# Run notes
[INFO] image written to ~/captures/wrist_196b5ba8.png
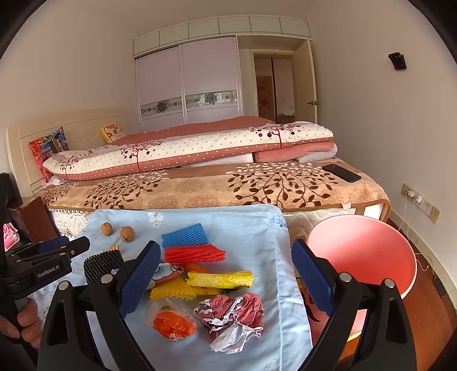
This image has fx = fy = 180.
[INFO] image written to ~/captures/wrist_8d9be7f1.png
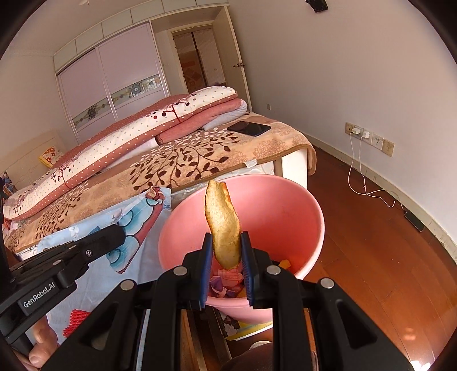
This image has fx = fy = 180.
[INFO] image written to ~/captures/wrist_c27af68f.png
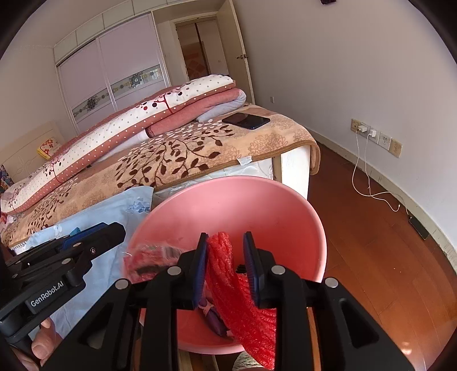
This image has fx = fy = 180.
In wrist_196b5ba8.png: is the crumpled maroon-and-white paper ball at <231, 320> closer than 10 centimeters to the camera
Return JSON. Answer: {"estimate": false}
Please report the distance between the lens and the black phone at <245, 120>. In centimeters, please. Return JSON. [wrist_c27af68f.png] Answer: {"estimate_cm": 47}
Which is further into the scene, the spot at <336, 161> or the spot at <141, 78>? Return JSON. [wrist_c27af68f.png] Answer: {"estimate": "spot at <141, 78>"}
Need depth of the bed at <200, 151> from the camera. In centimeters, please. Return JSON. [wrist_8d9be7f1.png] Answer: {"estimate_cm": 49}
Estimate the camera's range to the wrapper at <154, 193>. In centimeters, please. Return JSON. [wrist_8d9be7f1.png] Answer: {"estimate_cm": 15}
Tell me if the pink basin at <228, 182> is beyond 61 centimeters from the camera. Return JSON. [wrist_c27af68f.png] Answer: {"estimate": false}
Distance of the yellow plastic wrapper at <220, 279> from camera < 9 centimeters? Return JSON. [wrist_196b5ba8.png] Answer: {"estimate": false}
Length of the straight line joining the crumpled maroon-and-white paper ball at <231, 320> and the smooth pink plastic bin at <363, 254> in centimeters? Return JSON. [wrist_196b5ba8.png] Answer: {"estimate_cm": 32}
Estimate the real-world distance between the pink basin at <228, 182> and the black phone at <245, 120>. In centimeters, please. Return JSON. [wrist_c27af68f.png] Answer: {"estimate_cm": 30}
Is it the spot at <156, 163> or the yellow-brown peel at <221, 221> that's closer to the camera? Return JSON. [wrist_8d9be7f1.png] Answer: {"estimate": "yellow-brown peel at <221, 221>"}
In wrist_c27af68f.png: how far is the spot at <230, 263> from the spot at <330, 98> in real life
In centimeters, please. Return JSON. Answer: {"estimate_cm": 139}
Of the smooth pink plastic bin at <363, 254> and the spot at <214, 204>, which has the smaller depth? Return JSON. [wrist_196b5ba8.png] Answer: {"estimate": "smooth pink plastic bin at <363, 254>"}
